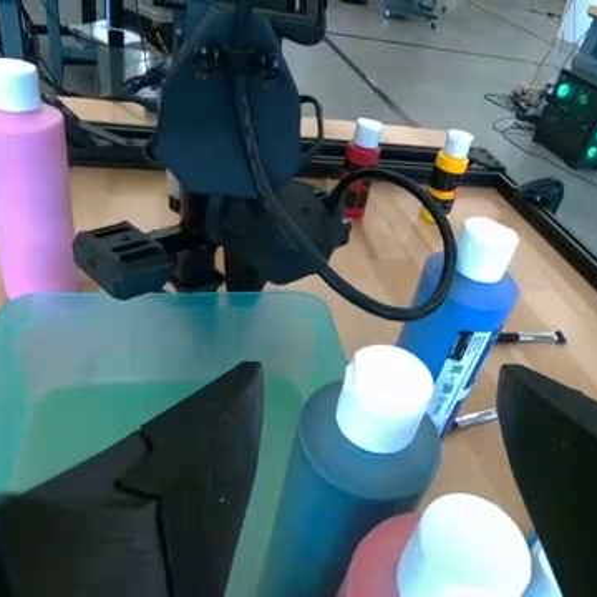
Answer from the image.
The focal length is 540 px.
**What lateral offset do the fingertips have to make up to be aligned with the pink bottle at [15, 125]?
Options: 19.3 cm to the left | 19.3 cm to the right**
19.3 cm to the left

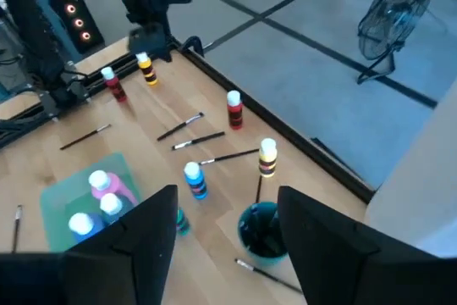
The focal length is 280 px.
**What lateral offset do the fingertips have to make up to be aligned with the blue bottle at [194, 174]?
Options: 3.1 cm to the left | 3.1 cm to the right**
3.1 cm to the left

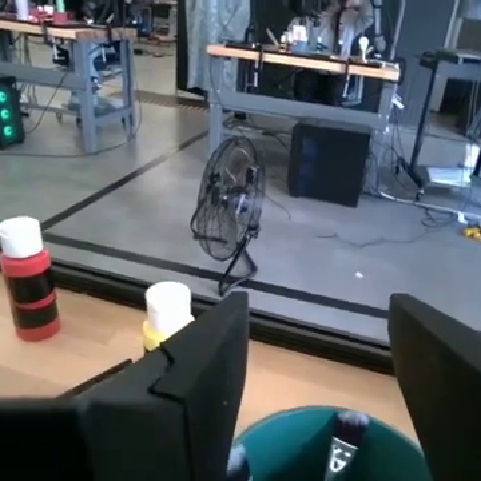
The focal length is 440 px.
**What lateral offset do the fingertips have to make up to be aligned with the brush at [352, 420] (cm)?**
1.7 cm to the right

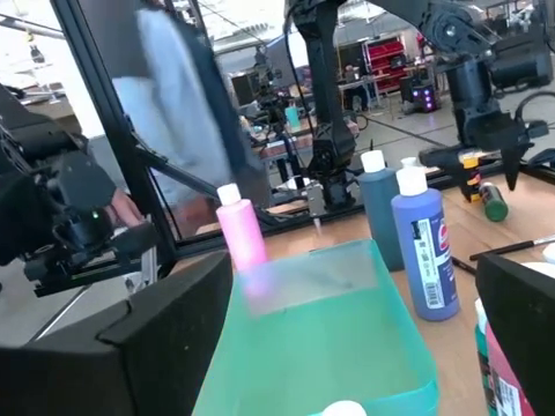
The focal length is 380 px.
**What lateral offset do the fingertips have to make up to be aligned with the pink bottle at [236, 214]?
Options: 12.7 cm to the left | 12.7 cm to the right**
12.7 cm to the left

